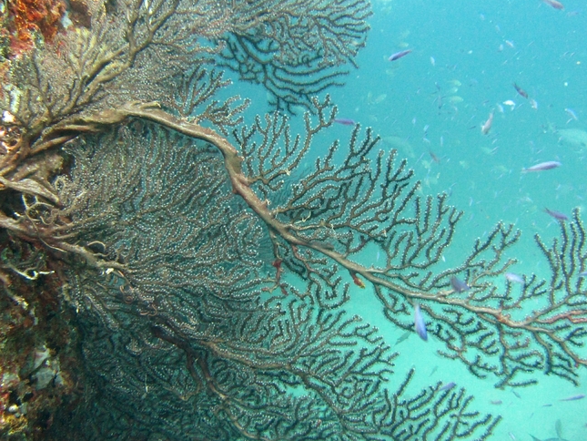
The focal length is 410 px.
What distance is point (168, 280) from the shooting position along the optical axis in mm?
3335

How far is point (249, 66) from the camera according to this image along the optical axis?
17.1 feet

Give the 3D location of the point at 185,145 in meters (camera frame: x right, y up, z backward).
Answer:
(-0.95, 0.66, -3.70)

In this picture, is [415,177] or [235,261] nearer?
[235,261]

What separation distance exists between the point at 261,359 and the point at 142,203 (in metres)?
1.90

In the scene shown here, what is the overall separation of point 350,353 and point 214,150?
2.45 m

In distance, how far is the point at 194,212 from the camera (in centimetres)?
372

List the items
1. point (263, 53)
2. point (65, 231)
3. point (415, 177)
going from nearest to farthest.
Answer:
point (65, 231), point (263, 53), point (415, 177)

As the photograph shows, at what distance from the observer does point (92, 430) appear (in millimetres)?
4566

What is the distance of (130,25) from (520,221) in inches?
1084

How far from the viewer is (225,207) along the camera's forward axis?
3886 millimetres

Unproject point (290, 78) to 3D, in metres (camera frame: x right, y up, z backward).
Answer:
(-0.02, 1.83, -5.33)

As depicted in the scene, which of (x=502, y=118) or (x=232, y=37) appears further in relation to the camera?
(x=502, y=118)

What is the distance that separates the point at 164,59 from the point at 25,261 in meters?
2.08

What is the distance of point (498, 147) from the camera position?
30420 mm

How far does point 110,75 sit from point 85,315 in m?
2.13

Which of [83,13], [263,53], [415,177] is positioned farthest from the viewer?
[415,177]

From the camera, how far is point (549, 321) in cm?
330

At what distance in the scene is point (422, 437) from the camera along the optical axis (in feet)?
13.5

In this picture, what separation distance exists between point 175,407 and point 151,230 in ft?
7.19

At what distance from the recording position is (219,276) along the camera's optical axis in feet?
11.9

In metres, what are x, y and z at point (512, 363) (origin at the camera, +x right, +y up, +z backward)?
(2.09, -1.35, -3.75)

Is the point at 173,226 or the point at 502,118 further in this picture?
the point at 502,118
